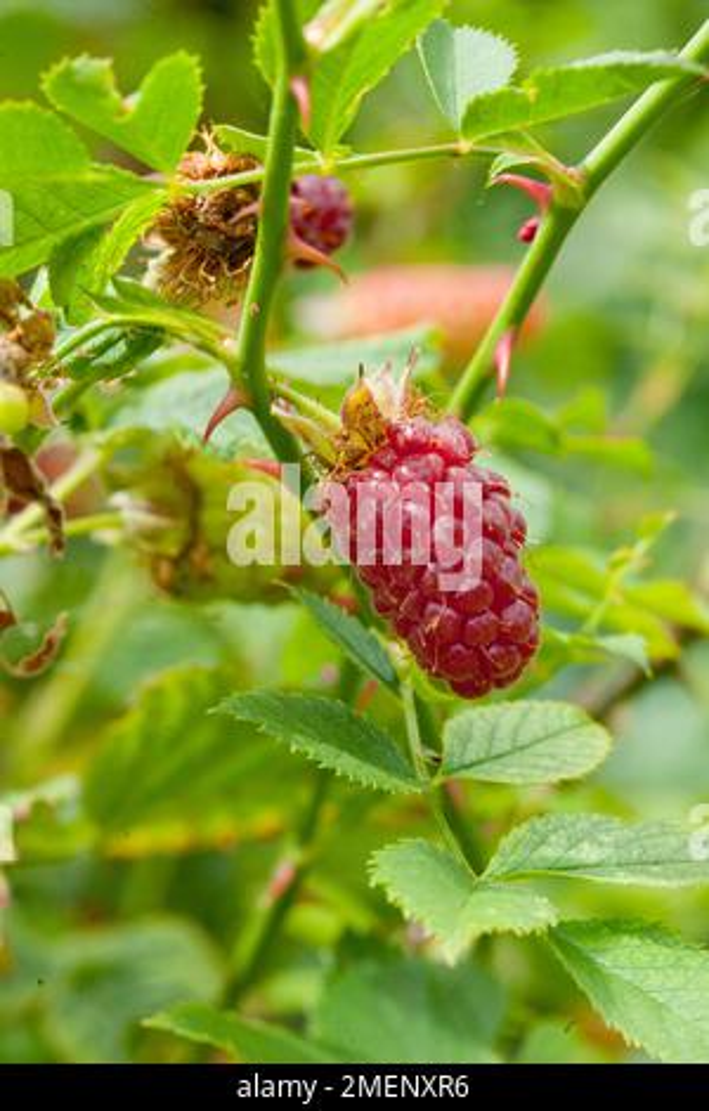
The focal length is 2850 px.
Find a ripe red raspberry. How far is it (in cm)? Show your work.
Location: (440, 549)
Edges: (384, 421), (502, 686)
Apparent size = √((502 − 384)² + (686 − 421)²) = 290 px
Actual size ≈ 2.8 cm
Depth = focal length × actual size / apparent size = 2850 × 2.8 / 290 = 27.5 cm
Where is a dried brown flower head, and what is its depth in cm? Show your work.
Location: (206, 232)
Edges: (192, 303), (225, 152)
Apparent size = √((225 − 192)² + (303 − 152)²) = 155 px
Actual size ≈ 1.6 cm
Depth = focal length × actual size / apparent size = 2850 × 1.6 / 155 = 29.4 cm
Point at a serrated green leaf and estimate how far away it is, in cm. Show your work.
Location: (327, 736)
Edges: (232, 696), (419, 788)
Apparent size = √((419 − 232)² + (788 − 696)²) = 208 px
Actual size ≈ 2.0 cm
Depth = focal length × actual size / apparent size = 2850 × 2.0 / 208 = 27.4 cm
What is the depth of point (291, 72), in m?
0.254
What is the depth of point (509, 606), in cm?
27.2
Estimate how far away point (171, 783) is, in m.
0.402
